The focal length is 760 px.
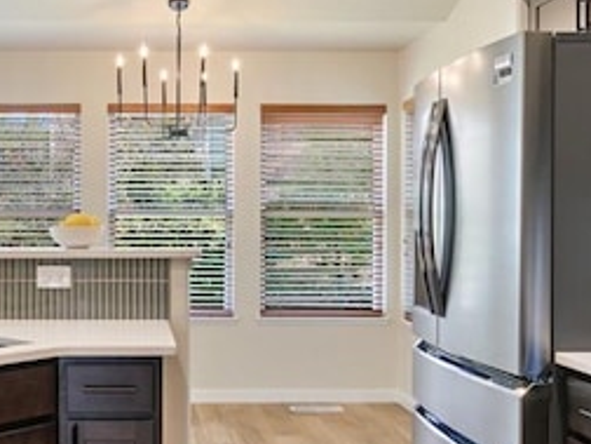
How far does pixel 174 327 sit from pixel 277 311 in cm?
287

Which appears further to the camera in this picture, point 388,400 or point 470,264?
point 388,400

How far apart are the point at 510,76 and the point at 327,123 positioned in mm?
3383

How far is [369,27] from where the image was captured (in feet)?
17.0

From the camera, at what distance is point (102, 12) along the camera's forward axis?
4.63 meters

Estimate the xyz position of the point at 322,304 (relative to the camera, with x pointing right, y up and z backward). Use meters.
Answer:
(0.17, -0.61, -5.79)

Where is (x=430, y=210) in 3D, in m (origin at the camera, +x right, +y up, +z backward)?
(0.47, 0.04, -2.92)

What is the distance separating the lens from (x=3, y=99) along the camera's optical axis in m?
5.29

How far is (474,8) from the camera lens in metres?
4.71

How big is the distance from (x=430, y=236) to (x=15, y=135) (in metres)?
3.58

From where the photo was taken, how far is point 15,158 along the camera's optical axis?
532cm

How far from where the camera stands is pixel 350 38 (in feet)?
17.9

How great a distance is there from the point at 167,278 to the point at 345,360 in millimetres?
3117

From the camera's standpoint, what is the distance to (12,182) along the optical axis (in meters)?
5.31

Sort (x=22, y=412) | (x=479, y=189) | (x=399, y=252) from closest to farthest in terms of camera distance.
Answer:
(x=22, y=412) < (x=479, y=189) < (x=399, y=252)

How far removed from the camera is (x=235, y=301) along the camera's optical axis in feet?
18.5

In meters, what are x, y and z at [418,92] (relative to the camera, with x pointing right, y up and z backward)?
(0.47, 0.52, -3.19)

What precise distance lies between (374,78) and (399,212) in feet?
3.31

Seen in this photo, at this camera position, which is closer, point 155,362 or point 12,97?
point 155,362

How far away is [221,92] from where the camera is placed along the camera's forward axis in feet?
18.2

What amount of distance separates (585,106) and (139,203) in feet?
12.0

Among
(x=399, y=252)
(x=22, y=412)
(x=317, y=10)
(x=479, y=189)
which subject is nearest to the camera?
(x=22, y=412)

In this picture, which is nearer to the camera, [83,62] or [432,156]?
[432,156]
